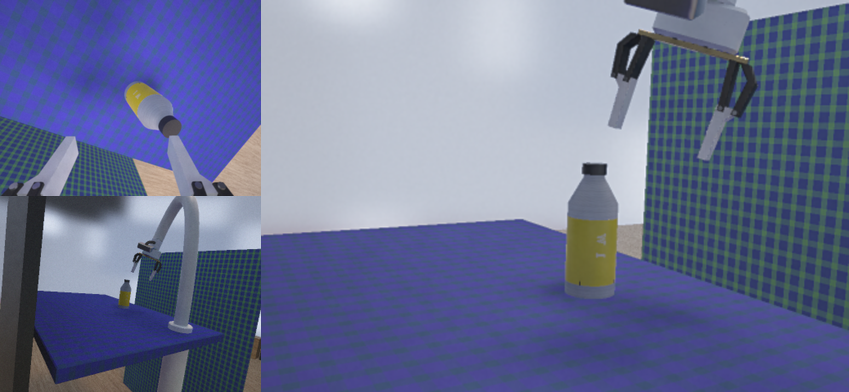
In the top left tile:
Q: Tell me: the bottle at 152,109 or the surface at 47,91, which is nearer the camera?
A: The bottle at 152,109
Q: How far is the surface at 84,183 from me, looking through this camera? Give it in centimeters.
A: 65.5 cm
Q: If I'm looking through this camera, how far away is the surface at 11,25? Give it in centimeters.
A: 23.0 cm
Q: Need depth of the surface at 19,87 from the camera. Give it in centimeters.
A: 26.4 cm
Q: Compare the surface at 212,118 with the surface at 185,38: which one is closer to the camera?
A: The surface at 185,38
Q: Is the gap between the camera and the surface at 246,21 smaller than 30 cm? Write 1 for yes and 0 for no.
A: 0
Q: What's the 3D distance the surface at 19,87 to the bottle at 152,109? Give it in centimeters.
A: 24.8 cm
